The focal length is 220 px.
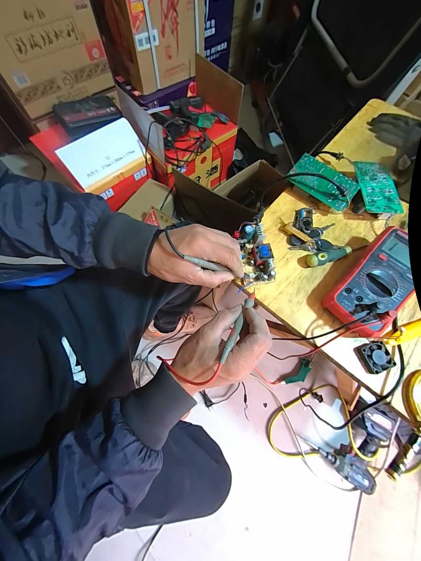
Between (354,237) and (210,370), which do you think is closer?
(210,370)

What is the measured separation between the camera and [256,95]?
1.217 metres

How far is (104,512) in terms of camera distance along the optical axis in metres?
0.228

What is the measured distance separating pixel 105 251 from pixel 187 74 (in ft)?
3.419

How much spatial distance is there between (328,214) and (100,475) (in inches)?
20.85

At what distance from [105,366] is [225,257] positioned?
295 millimetres

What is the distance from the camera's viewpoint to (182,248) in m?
0.267

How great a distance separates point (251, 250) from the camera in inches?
14.72

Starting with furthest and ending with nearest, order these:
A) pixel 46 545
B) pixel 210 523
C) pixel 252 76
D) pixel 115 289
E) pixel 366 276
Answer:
pixel 252 76 → pixel 210 523 → pixel 115 289 → pixel 366 276 → pixel 46 545

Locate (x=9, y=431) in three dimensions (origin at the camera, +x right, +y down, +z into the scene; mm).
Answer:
(-236, 178, 255)

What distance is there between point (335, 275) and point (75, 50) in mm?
1102

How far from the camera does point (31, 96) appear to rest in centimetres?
75.4

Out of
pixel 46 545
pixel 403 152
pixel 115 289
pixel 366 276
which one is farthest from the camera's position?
pixel 403 152

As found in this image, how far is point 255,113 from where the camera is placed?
1.388m

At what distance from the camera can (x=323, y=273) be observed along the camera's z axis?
38.0 centimetres

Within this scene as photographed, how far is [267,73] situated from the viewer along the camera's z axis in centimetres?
114.6

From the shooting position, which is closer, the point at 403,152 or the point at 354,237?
the point at 354,237

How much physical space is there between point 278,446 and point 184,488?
46.3cm

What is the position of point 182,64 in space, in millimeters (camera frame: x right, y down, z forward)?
(-111, -873, 871)

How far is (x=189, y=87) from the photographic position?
93.1 centimetres

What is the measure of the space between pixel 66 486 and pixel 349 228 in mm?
550

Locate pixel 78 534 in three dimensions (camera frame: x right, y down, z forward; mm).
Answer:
(-124, 239, 203)

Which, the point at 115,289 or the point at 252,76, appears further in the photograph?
the point at 252,76
